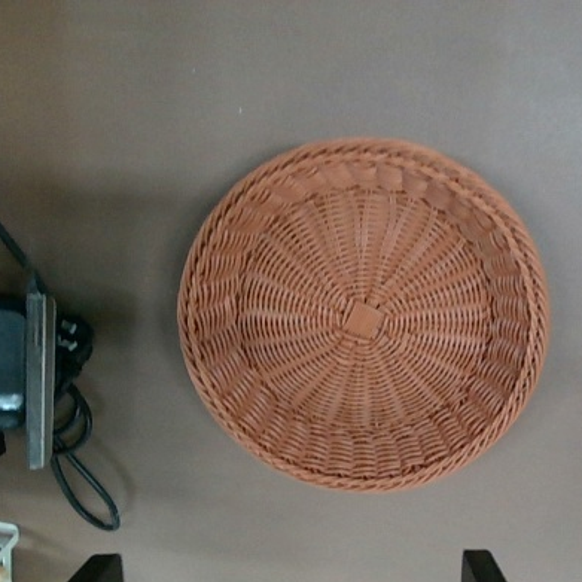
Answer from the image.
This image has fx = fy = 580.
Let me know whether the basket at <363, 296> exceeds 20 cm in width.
yes
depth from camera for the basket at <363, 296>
48.4 cm
